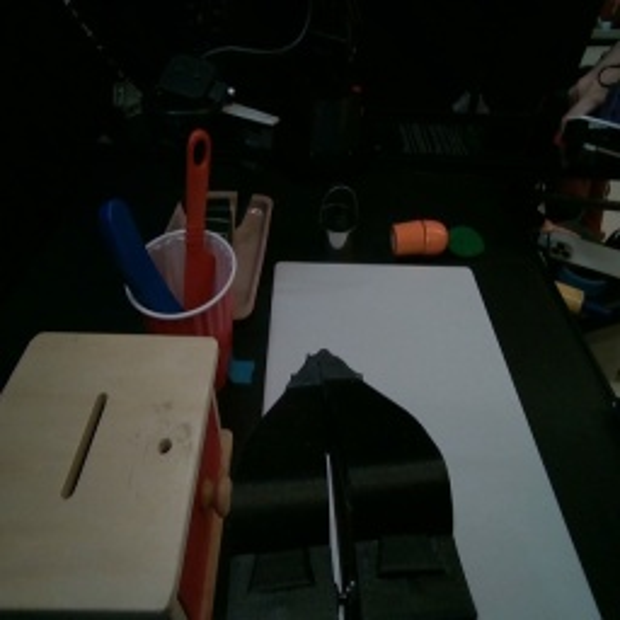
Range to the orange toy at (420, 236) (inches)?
19.8 inches
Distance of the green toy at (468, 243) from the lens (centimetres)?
52.6 centimetres
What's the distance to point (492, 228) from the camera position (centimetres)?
56.2 centimetres
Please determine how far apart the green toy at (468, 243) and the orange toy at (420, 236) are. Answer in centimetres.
7.8 centimetres
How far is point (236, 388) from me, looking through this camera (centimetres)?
38.8 centimetres
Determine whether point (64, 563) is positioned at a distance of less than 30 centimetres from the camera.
yes
